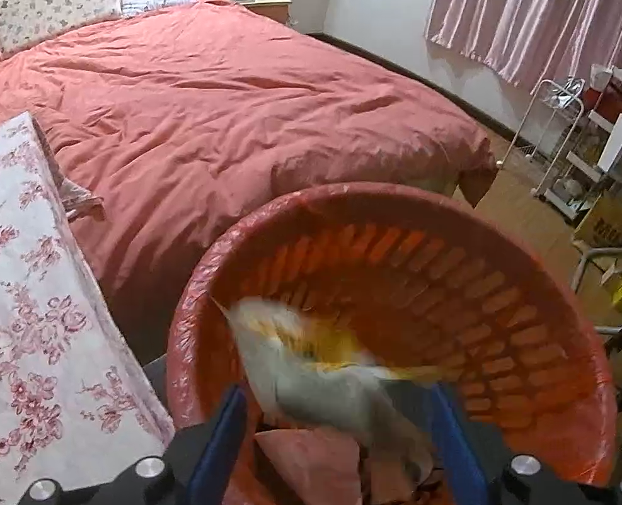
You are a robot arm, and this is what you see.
Depth of pixel 183,162 from the viewer (metres)?
=> 0.659
Depth estimate for pixel 541,474, please. Report lengths in metres.
=> 0.061
Along the camera's viewing axis, how much farther is pixel 599,108 than pixel 106,103 (metres)?
=> 0.393
Using depth, how far is pixel 183,162 from pixel 100,335 (metres)?
=> 0.547
